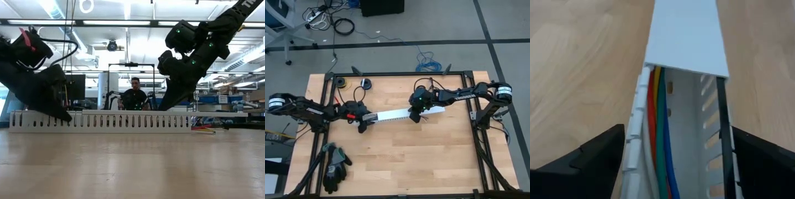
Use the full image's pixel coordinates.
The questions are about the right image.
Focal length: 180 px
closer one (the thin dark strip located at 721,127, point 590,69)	thin dark strip located at 721,127
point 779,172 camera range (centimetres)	6.3
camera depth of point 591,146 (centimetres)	7.4
